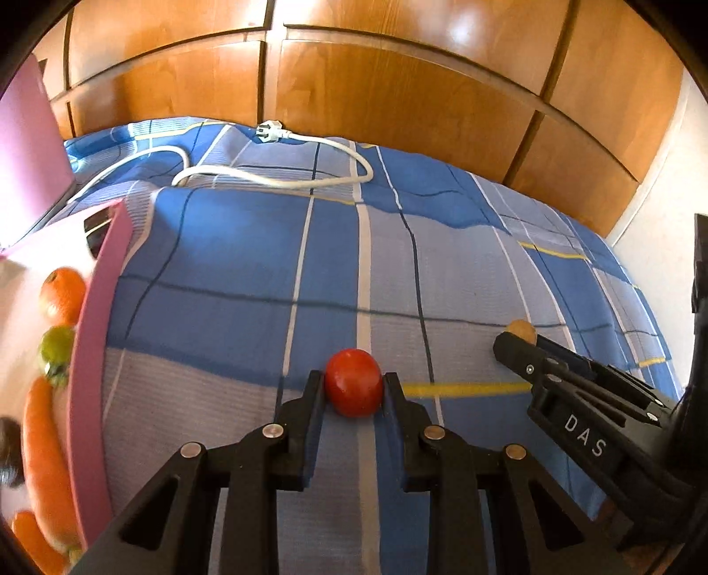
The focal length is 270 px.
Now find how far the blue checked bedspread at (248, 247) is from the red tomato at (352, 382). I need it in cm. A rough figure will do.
About 11 cm
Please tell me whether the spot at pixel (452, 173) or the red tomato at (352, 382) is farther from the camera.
The spot at pixel (452, 173)
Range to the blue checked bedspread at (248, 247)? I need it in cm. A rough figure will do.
About 16 cm
